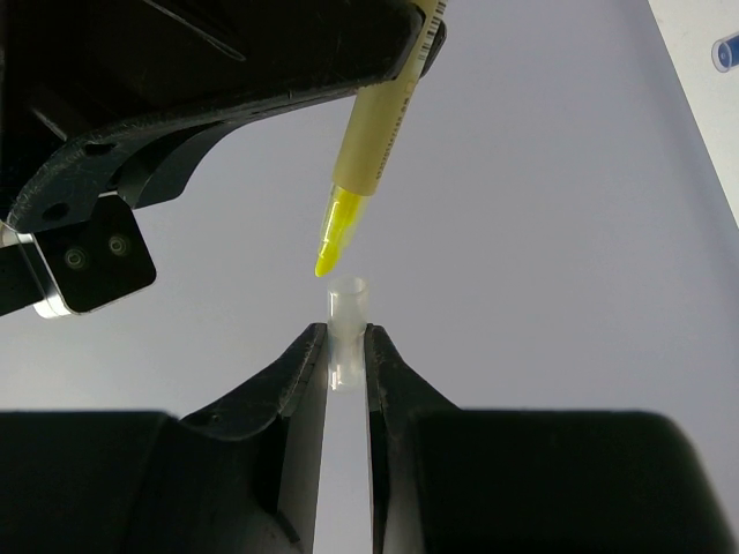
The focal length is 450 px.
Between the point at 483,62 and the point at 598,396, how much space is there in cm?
46.0

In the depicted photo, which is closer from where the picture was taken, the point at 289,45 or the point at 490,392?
the point at 289,45

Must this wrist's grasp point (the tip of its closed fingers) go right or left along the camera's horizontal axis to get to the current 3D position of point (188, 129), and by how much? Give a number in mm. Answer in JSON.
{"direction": "left", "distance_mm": 46}

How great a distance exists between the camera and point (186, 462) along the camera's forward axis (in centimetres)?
4.0

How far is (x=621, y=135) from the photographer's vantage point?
1.842ft

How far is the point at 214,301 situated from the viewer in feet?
1.996

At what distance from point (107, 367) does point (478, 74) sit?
64.8 centimetres

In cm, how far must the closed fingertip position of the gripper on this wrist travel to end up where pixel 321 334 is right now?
1.8

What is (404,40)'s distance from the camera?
0.266 ft

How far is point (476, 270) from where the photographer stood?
1.971 ft

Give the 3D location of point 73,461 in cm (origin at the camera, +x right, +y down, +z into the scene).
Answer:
(-2.1, 1.3, 3.2)

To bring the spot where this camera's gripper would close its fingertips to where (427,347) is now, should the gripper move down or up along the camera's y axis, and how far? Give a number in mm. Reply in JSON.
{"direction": "down", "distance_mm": 70}

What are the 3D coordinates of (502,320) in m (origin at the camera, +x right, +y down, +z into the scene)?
(0.181, 0.048, 0.595)

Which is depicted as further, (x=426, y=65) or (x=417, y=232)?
(x=417, y=232)

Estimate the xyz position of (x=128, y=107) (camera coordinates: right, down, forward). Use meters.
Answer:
(-0.057, -0.043, 0.108)

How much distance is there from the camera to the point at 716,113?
18.41 inches

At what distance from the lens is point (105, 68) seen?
4.21 inches

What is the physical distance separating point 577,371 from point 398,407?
1.873 feet

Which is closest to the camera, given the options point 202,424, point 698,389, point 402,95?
point 202,424

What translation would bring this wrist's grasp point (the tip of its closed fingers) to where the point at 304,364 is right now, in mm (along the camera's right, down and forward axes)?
(-9, 2, -44)

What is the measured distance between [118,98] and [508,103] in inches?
22.57

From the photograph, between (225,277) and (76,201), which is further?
(225,277)

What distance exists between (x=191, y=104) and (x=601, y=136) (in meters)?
0.594

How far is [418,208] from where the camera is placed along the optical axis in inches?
24.21

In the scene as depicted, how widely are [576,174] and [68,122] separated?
586 millimetres

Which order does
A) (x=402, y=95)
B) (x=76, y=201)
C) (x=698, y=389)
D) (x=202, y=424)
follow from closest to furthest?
(x=202, y=424) → (x=402, y=95) → (x=76, y=201) → (x=698, y=389)

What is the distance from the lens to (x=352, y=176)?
101 millimetres
